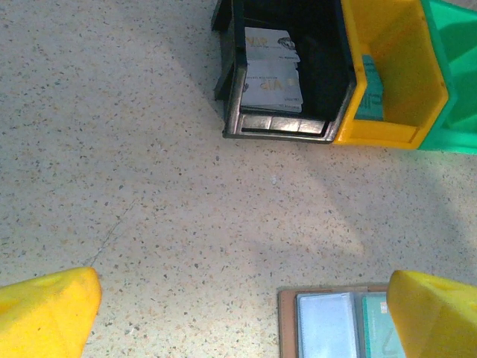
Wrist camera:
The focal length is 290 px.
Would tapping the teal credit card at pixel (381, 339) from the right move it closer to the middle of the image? Yes
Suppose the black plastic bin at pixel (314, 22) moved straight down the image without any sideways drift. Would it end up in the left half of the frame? No
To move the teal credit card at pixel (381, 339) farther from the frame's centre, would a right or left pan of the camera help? Left
